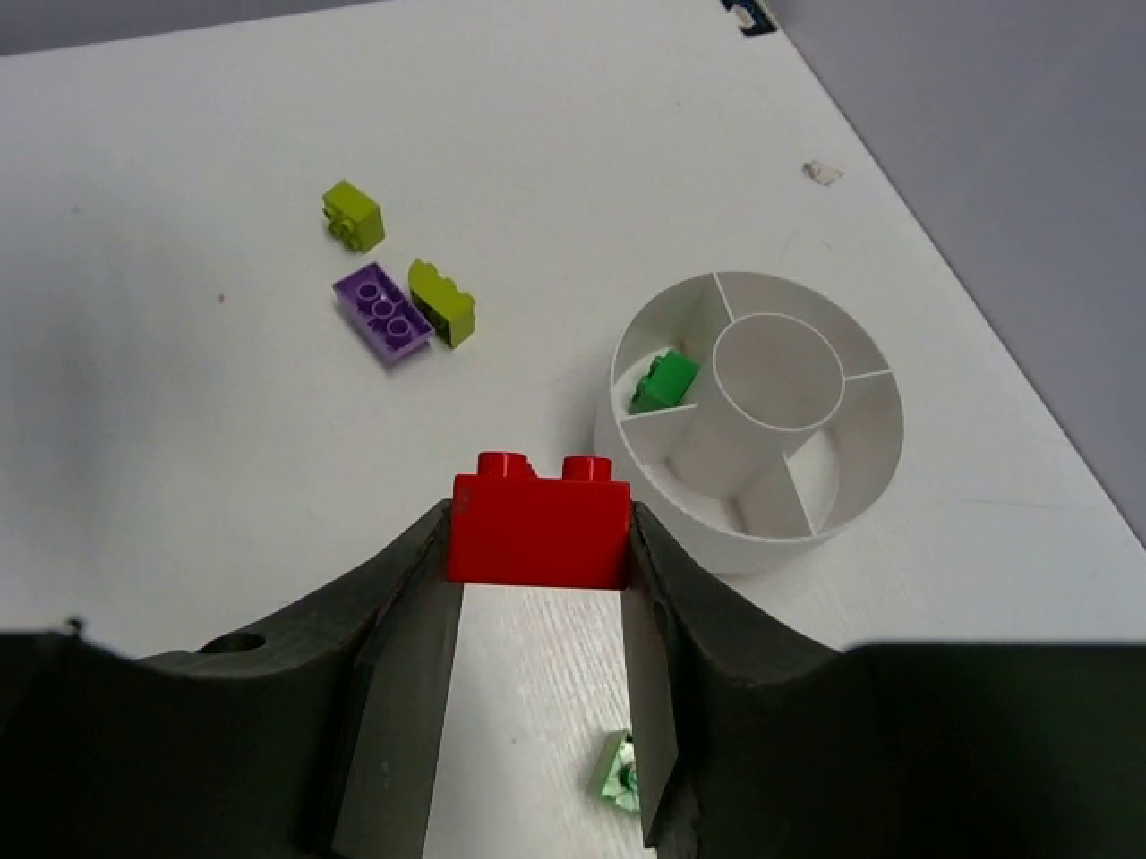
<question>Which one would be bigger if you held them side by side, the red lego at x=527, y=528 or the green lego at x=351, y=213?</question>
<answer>The green lego</answer>
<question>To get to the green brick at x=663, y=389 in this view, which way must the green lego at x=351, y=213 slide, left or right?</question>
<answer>Right</answer>
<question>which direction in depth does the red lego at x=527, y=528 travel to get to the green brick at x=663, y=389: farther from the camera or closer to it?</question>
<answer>Farther</answer>
